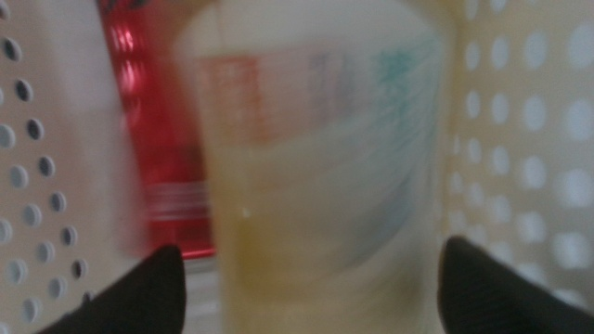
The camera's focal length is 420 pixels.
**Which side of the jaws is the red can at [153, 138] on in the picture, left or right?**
left

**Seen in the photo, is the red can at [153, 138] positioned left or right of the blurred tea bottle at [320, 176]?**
left

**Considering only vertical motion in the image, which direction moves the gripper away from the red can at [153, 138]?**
down

